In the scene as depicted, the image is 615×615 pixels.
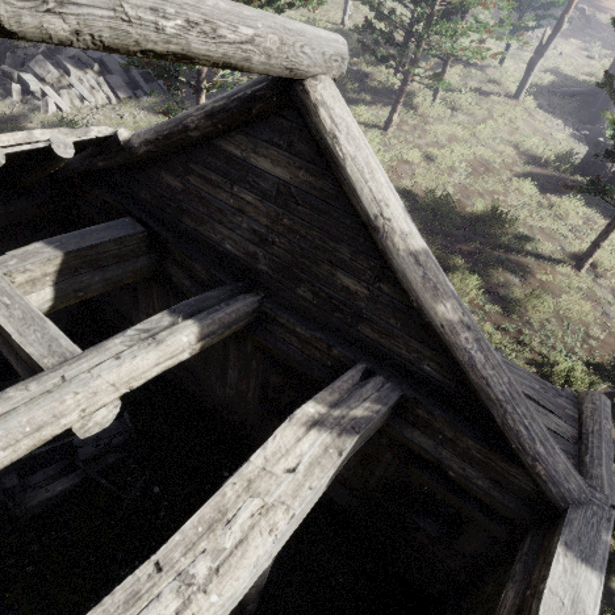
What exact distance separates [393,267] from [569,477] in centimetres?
267

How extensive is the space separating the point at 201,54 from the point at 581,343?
13151 mm

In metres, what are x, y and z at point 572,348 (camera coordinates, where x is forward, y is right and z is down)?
(12.36, 7.56, 1.25)

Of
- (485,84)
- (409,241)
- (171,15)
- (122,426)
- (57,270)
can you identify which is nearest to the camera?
(171,15)

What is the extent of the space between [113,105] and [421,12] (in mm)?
13184

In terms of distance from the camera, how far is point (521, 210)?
17.8 metres

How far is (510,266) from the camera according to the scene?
1476 centimetres

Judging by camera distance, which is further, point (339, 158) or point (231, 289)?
point (231, 289)

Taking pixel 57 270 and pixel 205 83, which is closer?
pixel 57 270

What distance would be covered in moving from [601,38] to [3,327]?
2299 inches

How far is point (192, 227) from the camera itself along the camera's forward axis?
236 inches

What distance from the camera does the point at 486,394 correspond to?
13.6 feet

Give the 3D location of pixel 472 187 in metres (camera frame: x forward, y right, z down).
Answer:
(18.24, 6.76, -4.87)

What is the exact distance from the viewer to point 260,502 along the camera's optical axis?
129 inches

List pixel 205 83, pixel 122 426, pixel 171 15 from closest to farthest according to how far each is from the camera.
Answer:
1. pixel 171 15
2. pixel 122 426
3. pixel 205 83

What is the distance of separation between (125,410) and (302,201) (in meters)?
5.78

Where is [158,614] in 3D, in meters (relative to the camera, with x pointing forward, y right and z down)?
(2.55, -0.98, 2.02)

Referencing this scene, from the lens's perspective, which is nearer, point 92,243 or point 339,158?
point 339,158

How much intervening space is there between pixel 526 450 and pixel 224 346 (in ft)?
14.6

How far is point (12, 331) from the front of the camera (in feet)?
13.5

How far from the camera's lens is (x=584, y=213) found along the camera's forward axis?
59.0 ft

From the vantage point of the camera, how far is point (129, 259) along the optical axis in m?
6.14

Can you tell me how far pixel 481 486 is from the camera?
460 cm
